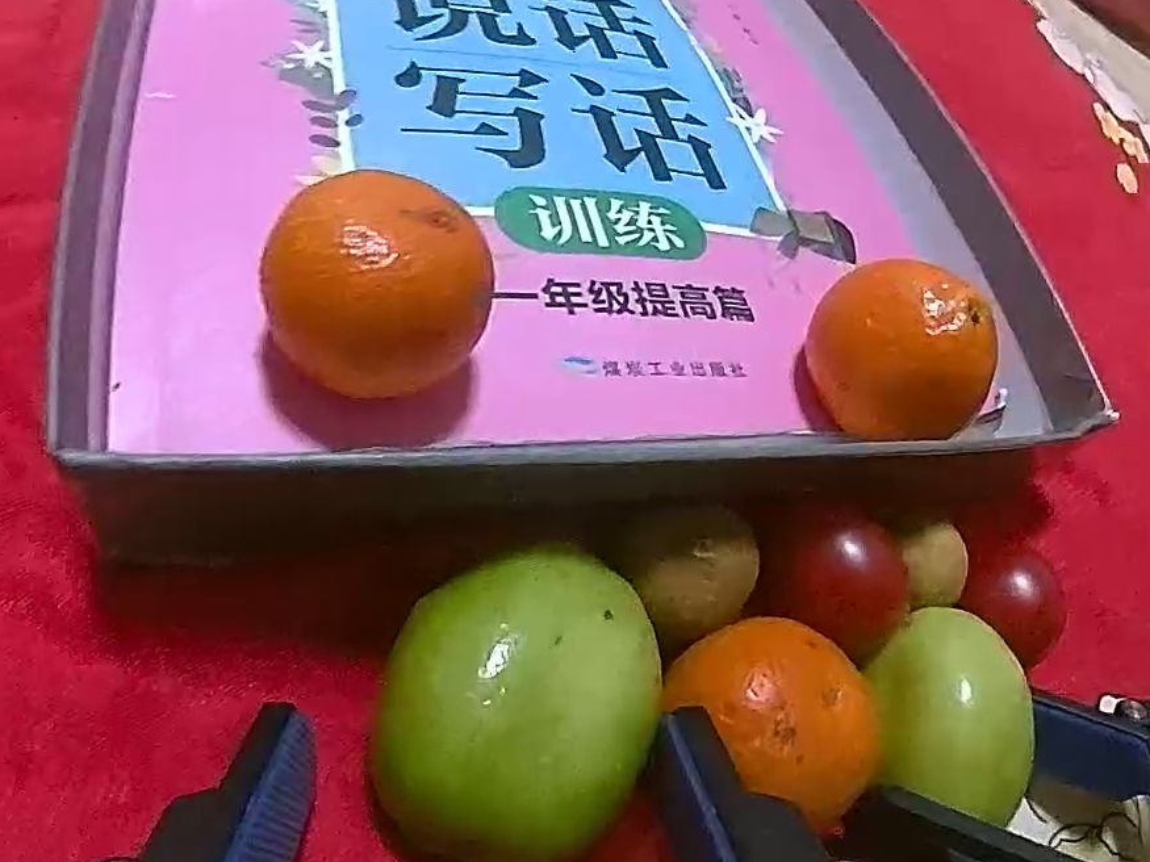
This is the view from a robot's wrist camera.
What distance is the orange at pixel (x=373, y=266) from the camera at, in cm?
11.8 cm
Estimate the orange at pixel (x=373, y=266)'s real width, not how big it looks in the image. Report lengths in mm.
37 mm
